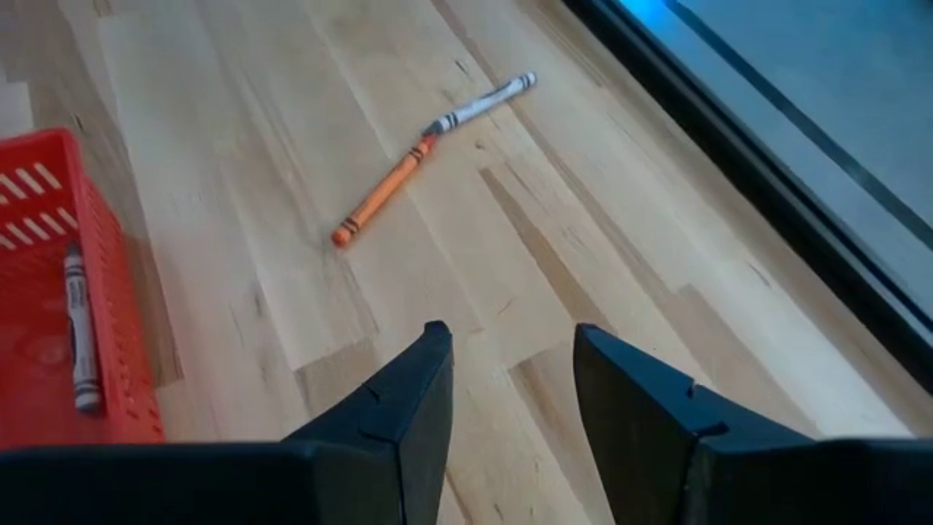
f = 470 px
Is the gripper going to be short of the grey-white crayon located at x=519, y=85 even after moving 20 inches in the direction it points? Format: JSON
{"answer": false}
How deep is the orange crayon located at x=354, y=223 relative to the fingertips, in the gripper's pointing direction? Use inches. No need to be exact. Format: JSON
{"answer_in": 6}
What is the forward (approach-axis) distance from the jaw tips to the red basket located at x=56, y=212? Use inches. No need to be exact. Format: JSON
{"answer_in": 5}
